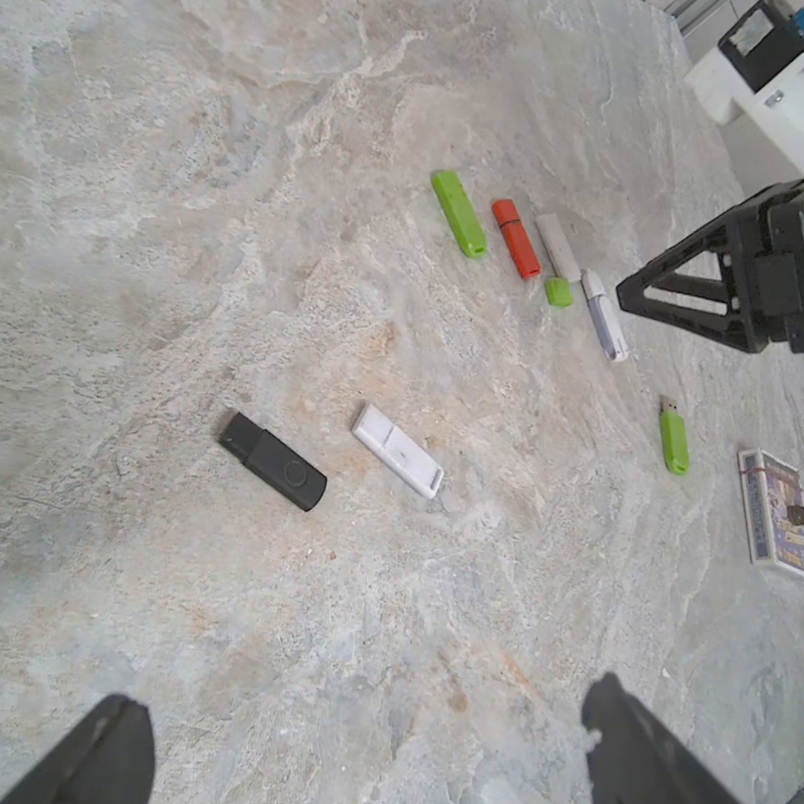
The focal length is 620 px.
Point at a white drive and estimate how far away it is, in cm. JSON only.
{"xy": [397, 449], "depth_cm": 32.2}
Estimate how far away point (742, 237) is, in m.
0.311
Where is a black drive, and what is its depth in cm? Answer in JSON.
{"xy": [274, 461], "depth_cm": 27.8}
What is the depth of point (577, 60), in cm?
57.1
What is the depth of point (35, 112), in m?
0.273
